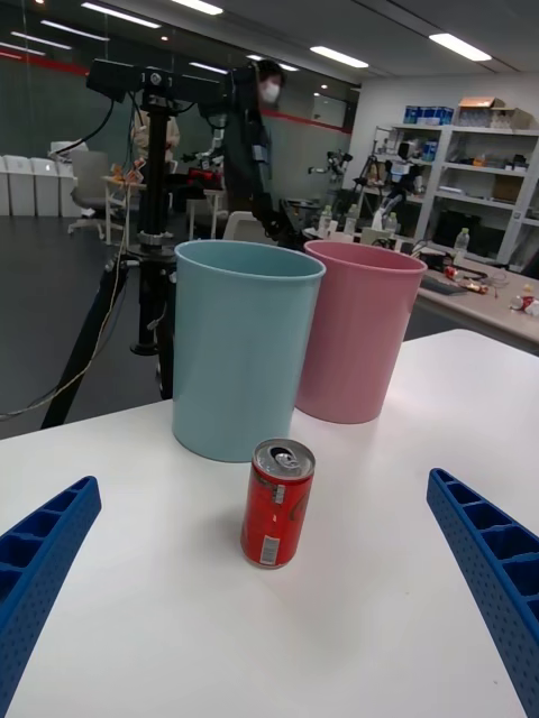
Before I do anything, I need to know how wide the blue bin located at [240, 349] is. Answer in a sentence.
The breadth of the blue bin located at [240, 349] is about 0.145 meters.
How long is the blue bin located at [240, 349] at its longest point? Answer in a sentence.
A ruler laid along the blue bin located at [240, 349] would read about 0.269 meters.
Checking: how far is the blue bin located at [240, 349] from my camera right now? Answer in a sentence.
From where the picture was taken, the blue bin located at [240, 349] is about 0.442 meters away.
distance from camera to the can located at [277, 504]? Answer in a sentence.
The distance between the lens and the can located at [277, 504] is 0.349 meters.
